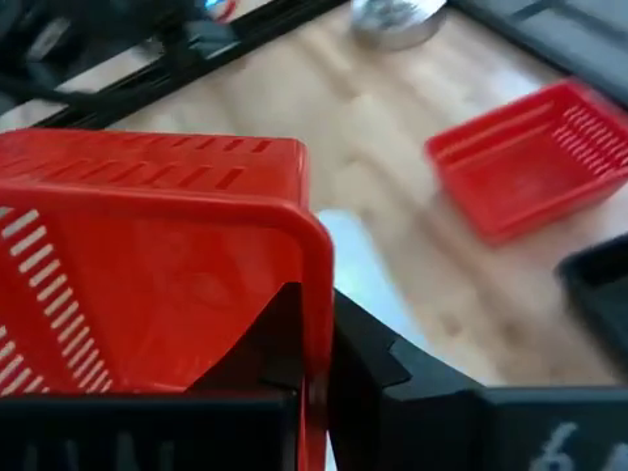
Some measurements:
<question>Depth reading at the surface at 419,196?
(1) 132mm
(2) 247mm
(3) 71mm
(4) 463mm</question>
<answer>4</answer>
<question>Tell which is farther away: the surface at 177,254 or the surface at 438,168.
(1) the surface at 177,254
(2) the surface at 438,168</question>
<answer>2</answer>
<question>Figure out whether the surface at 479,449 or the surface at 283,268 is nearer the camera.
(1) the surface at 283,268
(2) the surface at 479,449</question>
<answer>2</answer>
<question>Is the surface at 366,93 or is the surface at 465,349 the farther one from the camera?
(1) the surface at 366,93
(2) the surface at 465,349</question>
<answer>1</answer>
